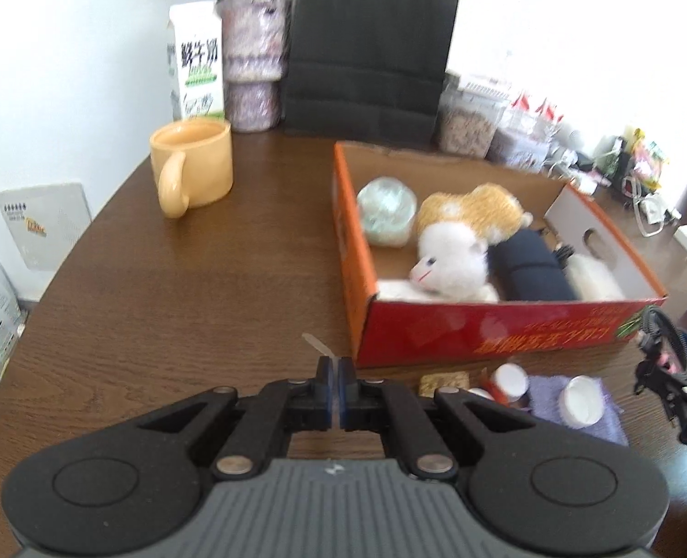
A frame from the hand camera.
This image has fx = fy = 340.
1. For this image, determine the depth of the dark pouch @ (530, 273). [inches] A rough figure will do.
11 in
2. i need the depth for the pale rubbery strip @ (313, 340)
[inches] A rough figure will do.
10 in
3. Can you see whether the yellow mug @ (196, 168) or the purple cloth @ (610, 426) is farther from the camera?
the yellow mug
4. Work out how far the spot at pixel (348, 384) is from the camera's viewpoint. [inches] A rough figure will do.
4 in
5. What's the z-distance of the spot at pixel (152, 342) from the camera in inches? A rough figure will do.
9 in
